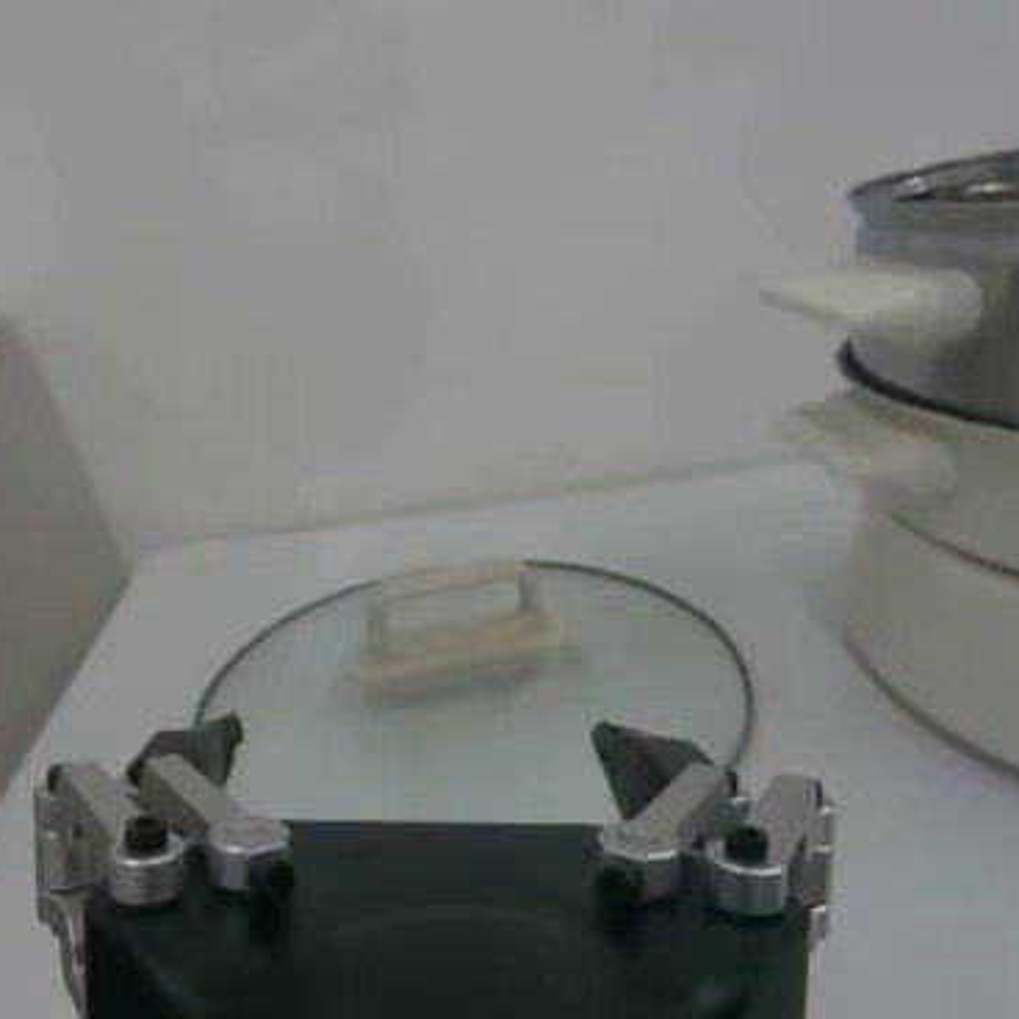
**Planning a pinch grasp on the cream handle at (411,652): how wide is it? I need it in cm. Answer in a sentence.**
To fit around the cream handle at (411,652), the fingers should spread 5.0 centimetres.

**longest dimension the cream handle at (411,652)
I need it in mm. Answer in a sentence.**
In the real world, the longest dimension of the cream handle at (411,652) is about 90 millimetres.

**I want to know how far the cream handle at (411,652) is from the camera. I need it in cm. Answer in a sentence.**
The cream handle at (411,652) is at a depth of 46.1 centimetres.

